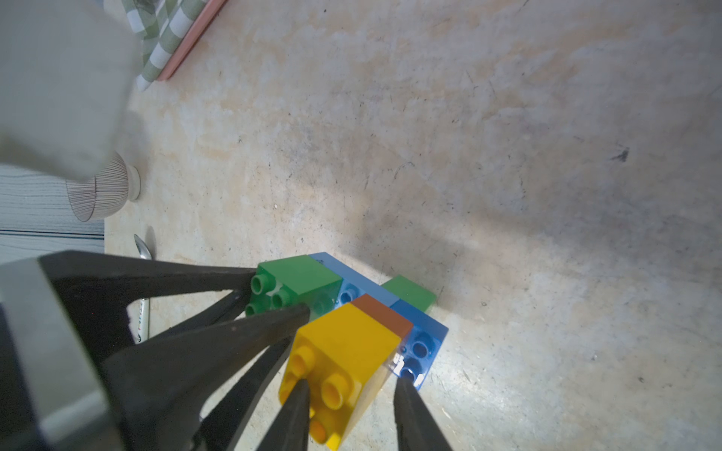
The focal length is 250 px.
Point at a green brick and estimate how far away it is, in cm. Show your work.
Position in the image: (291, 280)
Edge pixels: (251, 283), (339, 289)
Apparent span = sqrt((339 - 251)^2 + (289 - 283)^2) = 88 px
Real span: about 4.6 cm
Depth = focal length * real span / apparent span = 250 * 4.6 / 88 = 13.1 cm
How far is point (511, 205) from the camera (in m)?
0.160
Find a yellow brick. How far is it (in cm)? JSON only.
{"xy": [344, 346], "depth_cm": 8.8}
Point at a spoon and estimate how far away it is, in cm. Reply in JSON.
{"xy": [139, 245], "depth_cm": 40.7}
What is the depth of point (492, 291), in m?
0.169
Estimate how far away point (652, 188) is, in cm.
12.9
